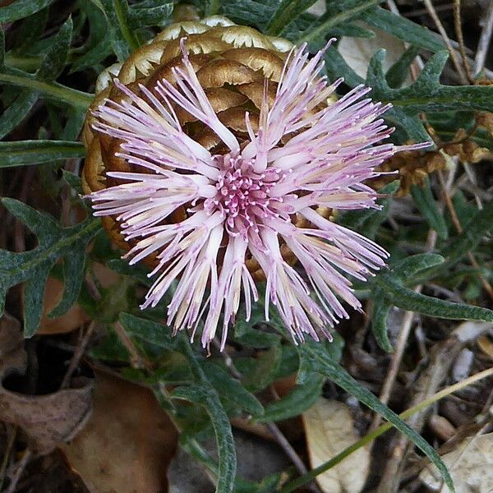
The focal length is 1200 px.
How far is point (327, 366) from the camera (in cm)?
18.9
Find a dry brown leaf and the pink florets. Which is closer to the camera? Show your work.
Dry brown leaf: at (123, 440), depth ≈ 21.7 cm
Pink florets: at (248, 198), depth ≈ 16.2 cm
Compare the depths: 16.2 < 21.7
Answer: pink florets
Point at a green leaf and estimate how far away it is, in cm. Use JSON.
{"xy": [367, 398], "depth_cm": 18.3}
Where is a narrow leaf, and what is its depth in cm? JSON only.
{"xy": [294, 401], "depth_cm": 21.4}
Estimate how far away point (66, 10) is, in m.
0.225
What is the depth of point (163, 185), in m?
0.154
